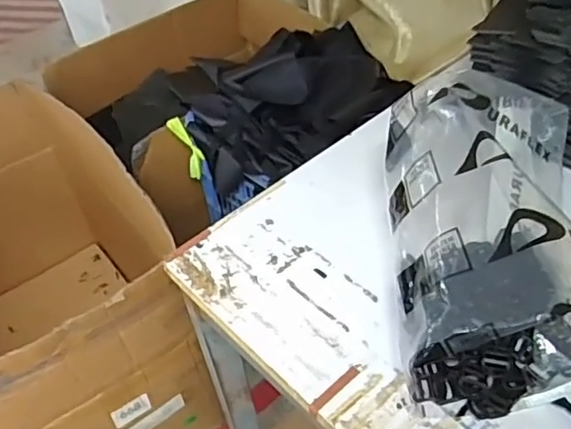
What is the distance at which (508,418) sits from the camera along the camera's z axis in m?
0.539

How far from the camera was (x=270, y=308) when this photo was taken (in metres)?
0.651

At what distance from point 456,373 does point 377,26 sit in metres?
0.909

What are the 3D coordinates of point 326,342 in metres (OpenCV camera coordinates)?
(0.043, 0.136, 0.615)

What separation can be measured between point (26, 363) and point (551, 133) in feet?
2.500

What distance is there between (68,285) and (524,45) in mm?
1278

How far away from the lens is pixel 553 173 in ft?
2.140

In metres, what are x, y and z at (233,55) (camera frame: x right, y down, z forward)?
(-0.142, -0.429, 1.616)

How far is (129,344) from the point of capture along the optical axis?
0.954m

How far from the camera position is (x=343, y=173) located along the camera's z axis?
769 mm

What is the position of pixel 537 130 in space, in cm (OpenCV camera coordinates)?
(29.4, -9.7, 69.1)

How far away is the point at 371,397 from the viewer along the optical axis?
56.7 centimetres

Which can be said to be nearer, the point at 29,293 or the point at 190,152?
the point at 190,152

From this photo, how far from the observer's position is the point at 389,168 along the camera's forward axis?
0.659 metres

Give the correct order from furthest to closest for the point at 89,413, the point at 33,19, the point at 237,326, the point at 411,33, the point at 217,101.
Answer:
the point at 33,19, the point at 411,33, the point at 217,101, the point at 89,413, the point at 237,326

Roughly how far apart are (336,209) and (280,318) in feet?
0.553

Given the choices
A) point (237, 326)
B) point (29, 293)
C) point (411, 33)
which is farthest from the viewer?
point (29, 293)

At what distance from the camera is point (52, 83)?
131.9 centimetres

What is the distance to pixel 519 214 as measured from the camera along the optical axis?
49.4 cm

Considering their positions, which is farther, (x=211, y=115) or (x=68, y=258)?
(x=68, y=258)

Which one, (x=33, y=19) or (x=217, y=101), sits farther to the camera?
(x=33, y=19)

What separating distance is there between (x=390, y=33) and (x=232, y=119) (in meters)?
0.434

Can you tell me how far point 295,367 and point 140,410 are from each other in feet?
1.845
